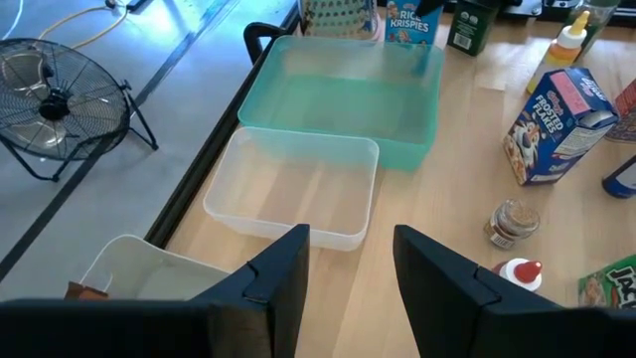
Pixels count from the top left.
- If the spice jar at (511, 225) were pushed directly away from the blue bottle at (619, 183), would it move to the right or left in the image?
- left
- In the camera view, does sliding the spice jar away from the blue bottle at (619, 183) mean moving it right or left?
- left
